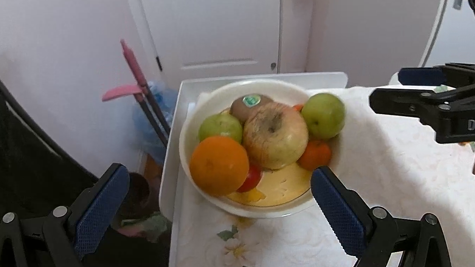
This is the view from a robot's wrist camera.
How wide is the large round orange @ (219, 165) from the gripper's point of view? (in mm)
~55 mm
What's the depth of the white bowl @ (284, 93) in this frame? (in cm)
~30.8 cm
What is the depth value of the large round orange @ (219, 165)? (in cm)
~18.6 cm
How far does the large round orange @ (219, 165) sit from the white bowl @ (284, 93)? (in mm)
~169 mm
